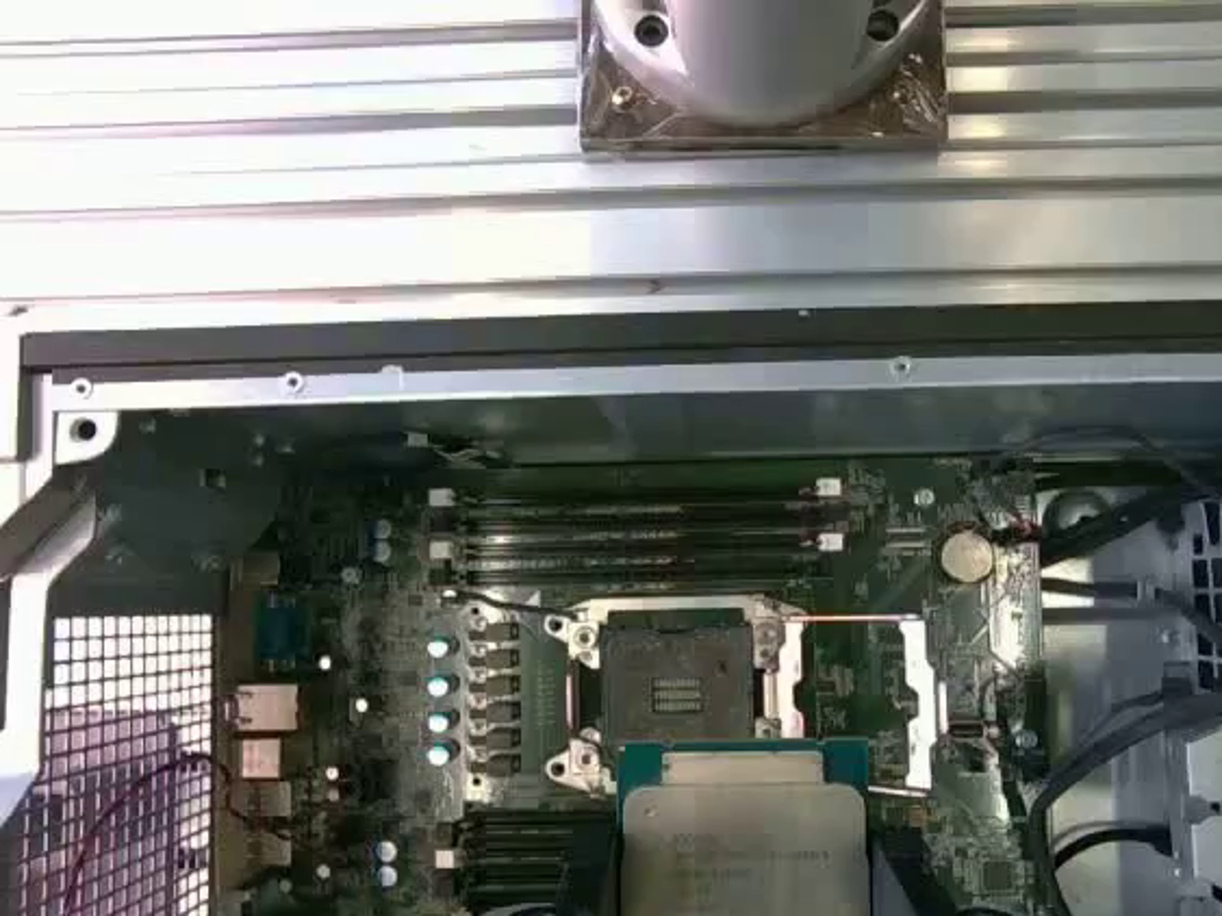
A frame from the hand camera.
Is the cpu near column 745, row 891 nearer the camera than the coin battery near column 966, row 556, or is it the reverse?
Looks like the cpu.
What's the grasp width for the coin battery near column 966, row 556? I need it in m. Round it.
Best guess: 0.02 m.
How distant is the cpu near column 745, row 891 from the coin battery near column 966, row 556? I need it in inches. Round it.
It comes to 8 in.
